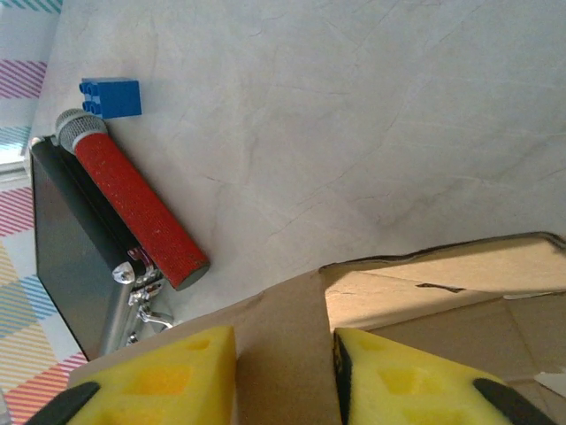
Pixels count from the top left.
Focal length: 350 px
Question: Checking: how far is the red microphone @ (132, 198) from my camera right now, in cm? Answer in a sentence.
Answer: In camera coordinates, the red microphone @ (132, 198) has a depth of 33.7 cm.

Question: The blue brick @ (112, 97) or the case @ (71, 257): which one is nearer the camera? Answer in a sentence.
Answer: In this photo, of the blue brick @ (112, 97) and the case @ (71, 257), the one closer to the camera is the blue brick.

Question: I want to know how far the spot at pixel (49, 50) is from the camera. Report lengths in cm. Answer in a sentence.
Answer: Measured from the camera, the spot at pixel (49, 50) is 43.8 cm away.

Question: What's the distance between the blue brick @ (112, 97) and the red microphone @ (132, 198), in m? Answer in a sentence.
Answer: The estimated distance from the red microphone @ (132, 198) to the blue brick @ (112, 97) is 0.094 m.

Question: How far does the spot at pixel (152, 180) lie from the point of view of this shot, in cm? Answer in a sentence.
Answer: The spot at pixel (152, 180) appears at a camera distance of 36.3 cm.

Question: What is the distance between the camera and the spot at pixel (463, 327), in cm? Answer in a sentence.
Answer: In camera coordinates, the spot at pixel (463, 327) has a depth of 17.6 cm.

